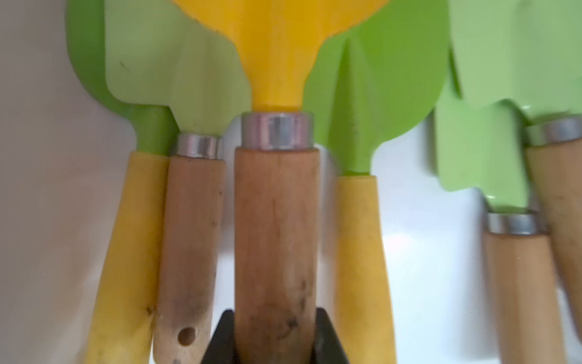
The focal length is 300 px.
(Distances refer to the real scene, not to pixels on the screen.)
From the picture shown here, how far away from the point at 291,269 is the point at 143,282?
71 millimetres

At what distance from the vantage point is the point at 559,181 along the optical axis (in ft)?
0.407

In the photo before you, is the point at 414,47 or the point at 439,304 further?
the point at 439,304

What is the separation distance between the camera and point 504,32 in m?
0.120

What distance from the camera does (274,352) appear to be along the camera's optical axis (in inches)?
2.74

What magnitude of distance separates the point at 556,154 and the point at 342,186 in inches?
3.26

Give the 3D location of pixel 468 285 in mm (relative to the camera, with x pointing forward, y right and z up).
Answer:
(152, 83, -45)

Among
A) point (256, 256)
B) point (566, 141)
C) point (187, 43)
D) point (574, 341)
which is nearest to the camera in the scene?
point (256, 256)

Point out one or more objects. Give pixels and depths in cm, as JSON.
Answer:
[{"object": "green shovels", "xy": [394, 73], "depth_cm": 11.9}]

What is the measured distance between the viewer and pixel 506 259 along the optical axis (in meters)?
0.134

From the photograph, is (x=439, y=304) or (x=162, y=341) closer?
(x=162, y=341)

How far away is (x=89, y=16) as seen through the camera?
10.0 centimetres

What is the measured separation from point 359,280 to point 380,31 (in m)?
0.091

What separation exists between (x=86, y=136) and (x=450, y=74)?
153mm

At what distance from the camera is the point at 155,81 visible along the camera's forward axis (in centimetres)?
10.5

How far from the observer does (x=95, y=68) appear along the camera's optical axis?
106mm

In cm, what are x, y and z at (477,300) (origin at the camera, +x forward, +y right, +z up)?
(15.4, 8.8, -5.2)

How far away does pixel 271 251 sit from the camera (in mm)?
68
